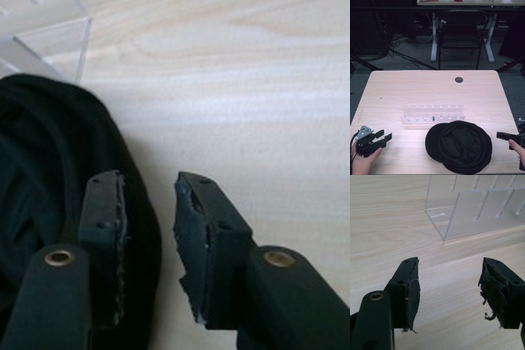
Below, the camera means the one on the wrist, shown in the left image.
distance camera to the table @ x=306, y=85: 217 millimeters
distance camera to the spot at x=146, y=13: 272 millimeters
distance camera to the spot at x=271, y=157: 212 millimeters
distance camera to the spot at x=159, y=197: 227 millimeters
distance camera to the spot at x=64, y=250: 71 millimeters
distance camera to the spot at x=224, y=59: 239 millimeters
